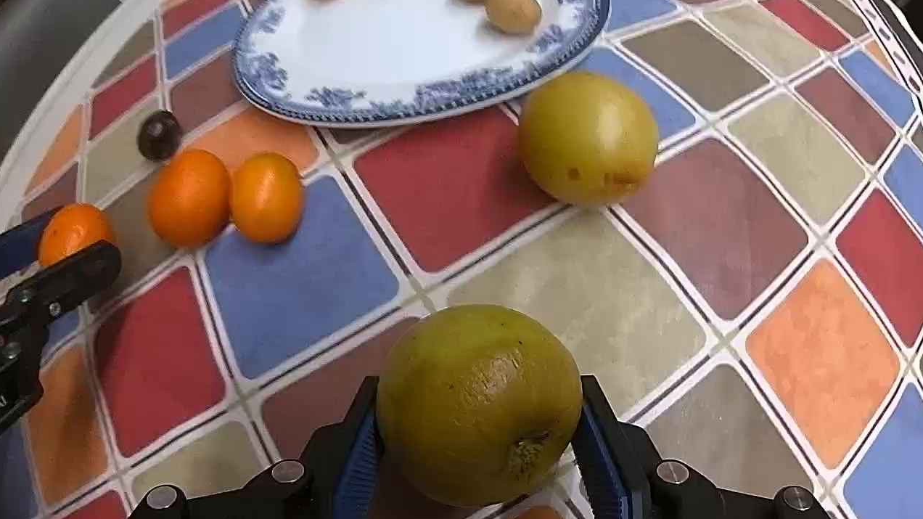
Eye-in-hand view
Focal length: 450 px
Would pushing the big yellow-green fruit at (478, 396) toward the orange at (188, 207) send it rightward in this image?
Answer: no
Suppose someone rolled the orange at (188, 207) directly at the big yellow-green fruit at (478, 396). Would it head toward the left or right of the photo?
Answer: right
